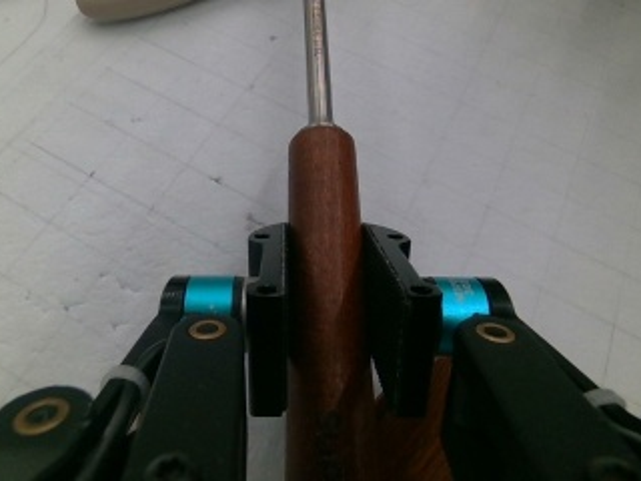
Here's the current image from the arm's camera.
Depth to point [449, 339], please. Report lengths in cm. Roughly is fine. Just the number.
7
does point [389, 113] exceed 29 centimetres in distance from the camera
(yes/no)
No
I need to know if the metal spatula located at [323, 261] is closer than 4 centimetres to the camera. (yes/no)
No
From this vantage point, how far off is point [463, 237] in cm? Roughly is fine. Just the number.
15
